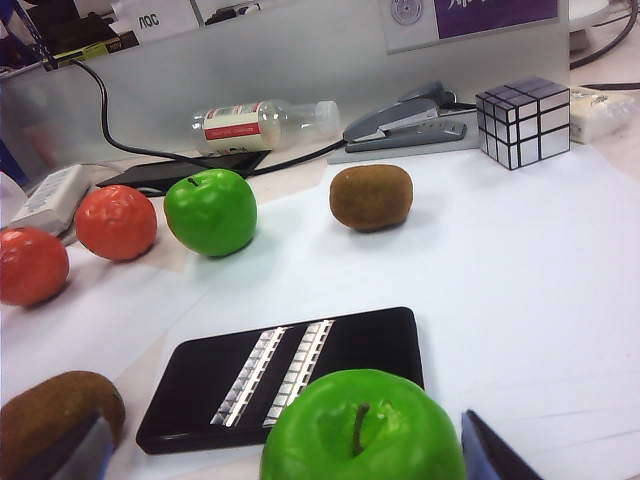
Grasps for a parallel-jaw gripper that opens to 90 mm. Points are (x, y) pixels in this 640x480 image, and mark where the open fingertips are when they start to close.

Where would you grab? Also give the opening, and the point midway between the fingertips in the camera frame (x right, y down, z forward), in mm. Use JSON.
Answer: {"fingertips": [[323, 214], [422, 194]], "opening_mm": 84, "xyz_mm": [38, -28, 382]}

